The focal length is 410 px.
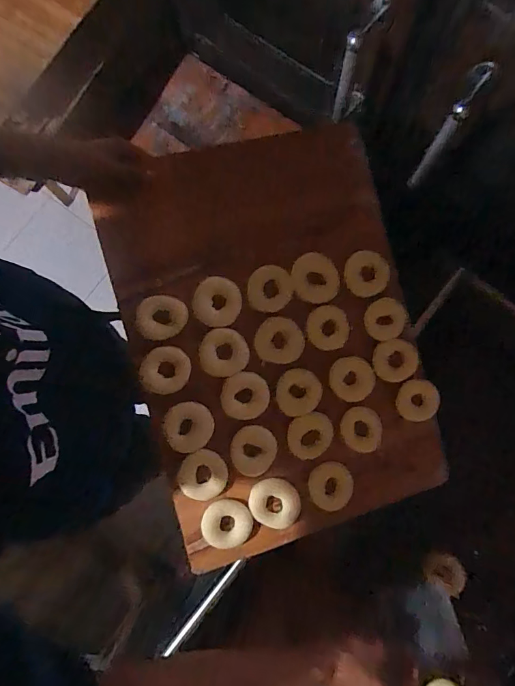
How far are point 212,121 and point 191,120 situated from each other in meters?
0.055

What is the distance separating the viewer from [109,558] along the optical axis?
1.332m

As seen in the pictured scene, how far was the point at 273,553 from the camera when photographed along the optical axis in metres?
0.750

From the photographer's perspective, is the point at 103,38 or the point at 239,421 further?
the point at 103,38

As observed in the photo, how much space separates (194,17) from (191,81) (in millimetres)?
140

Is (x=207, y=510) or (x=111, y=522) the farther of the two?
(x=111, y=522)

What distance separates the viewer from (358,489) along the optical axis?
64.3 cm

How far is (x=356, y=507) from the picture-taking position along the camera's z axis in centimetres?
64.3

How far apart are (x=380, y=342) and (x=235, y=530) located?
1.183 ft

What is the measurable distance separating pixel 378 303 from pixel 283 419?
0.236m

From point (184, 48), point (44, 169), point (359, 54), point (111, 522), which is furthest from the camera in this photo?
point (111, 522)

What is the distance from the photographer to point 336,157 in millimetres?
670

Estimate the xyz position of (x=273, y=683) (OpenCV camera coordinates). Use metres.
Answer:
(0.017, 0.360, 0.446)

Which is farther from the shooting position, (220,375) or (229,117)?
(229,117)

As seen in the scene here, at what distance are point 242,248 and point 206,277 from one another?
7.3 cm

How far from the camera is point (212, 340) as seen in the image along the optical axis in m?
0.623

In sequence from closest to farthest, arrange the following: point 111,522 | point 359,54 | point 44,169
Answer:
point 44,169
point 359,54
point 111,522

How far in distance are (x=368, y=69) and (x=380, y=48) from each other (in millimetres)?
50

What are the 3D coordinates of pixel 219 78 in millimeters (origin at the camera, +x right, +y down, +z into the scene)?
(-96, -667, 1030)

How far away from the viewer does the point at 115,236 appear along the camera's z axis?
617mm

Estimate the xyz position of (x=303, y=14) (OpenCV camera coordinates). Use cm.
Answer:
(8.3, -59.6, 73.6)

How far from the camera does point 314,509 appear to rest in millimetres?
633

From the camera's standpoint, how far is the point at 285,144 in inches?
25.97
